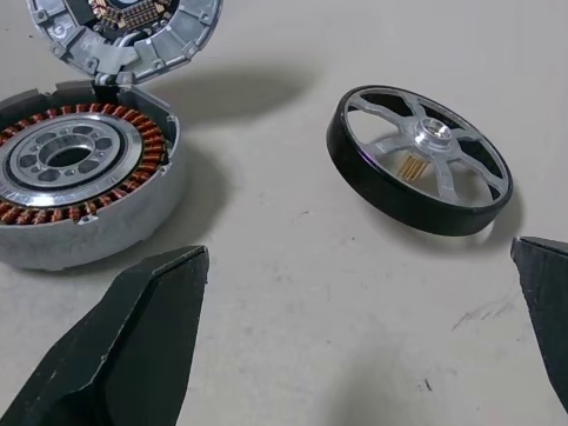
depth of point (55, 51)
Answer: 21.9 cm
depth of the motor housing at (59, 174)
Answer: 18.9 cm
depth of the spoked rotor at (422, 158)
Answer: 20.2 cm
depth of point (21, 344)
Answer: 16.9 cm
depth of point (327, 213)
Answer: 21.3 cm
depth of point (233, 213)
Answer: 21.0 cm
